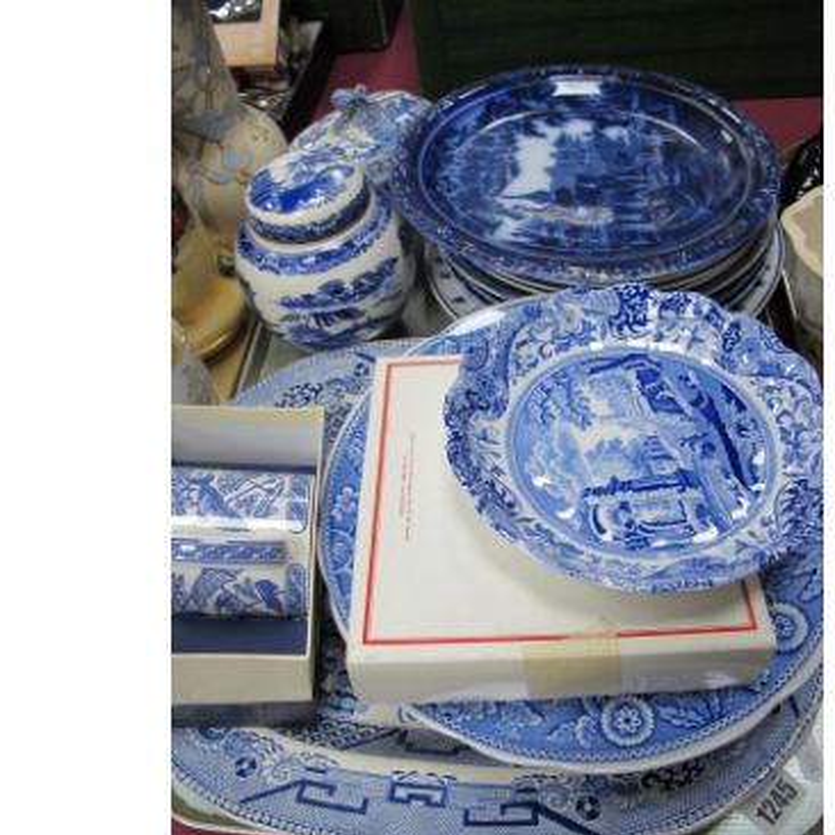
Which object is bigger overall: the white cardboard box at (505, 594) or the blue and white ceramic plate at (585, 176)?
blue and white ceramic plate
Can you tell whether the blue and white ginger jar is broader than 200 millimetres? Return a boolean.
false
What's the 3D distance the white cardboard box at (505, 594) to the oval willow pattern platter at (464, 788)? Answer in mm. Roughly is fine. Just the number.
140
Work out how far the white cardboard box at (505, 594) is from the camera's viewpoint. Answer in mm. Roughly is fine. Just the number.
791
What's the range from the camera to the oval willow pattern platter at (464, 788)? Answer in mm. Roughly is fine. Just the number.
852
